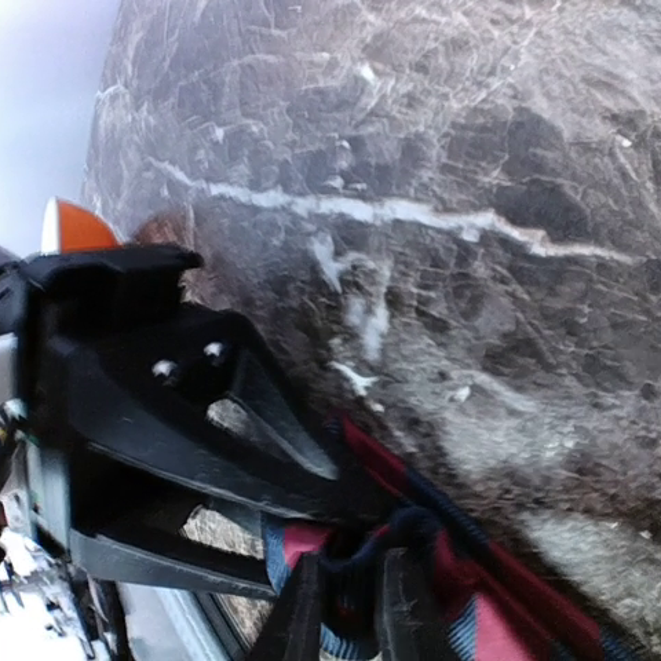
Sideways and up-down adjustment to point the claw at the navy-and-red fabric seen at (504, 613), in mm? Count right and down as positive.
[32, 1]
